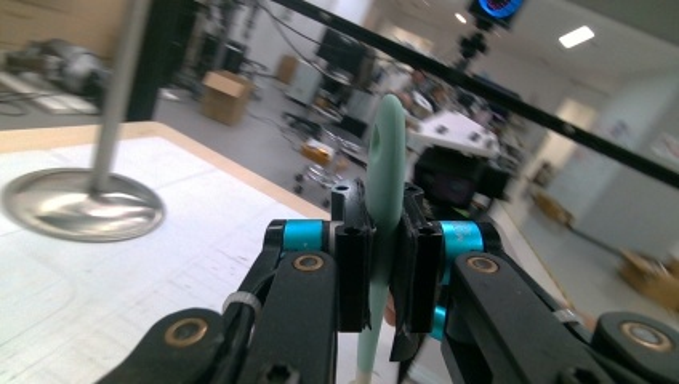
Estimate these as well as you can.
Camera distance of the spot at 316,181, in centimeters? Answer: 243.2
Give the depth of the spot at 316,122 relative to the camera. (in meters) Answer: 3.668
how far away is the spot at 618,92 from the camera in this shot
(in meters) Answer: 4.275
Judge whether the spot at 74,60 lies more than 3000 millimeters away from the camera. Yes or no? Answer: no
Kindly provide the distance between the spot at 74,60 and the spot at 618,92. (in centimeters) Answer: 551.0
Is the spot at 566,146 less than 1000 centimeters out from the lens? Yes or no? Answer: yes
